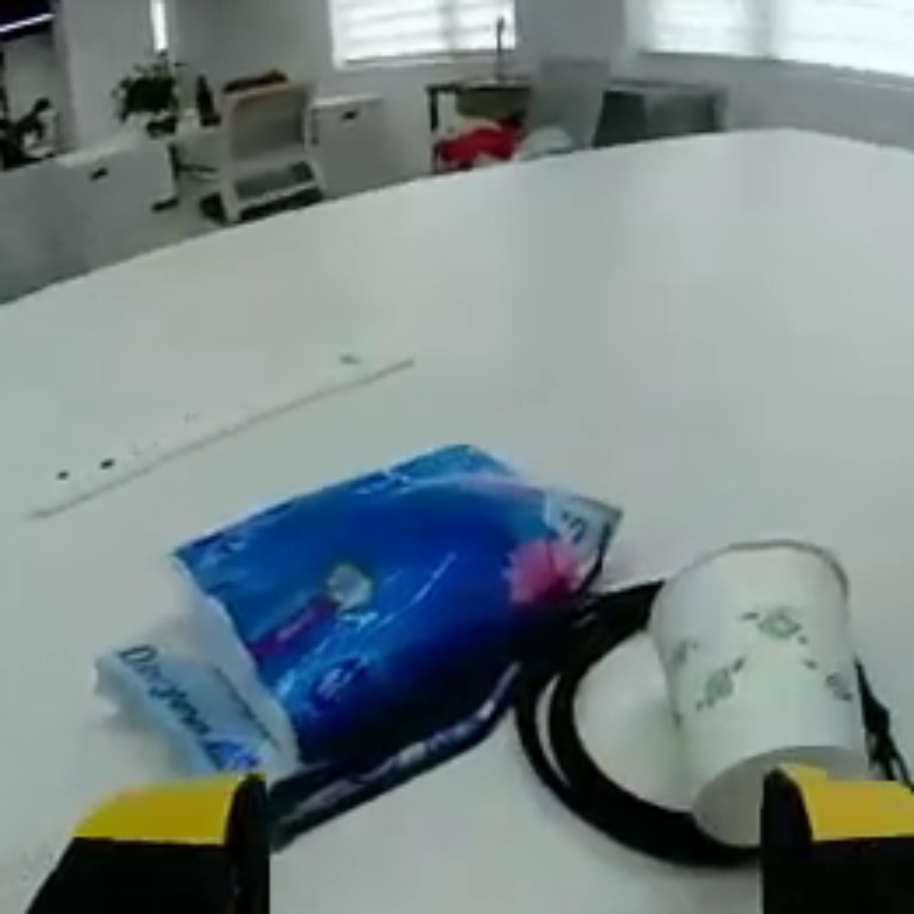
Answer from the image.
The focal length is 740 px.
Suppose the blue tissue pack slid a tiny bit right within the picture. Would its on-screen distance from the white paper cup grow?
no
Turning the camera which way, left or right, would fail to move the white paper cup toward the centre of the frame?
left
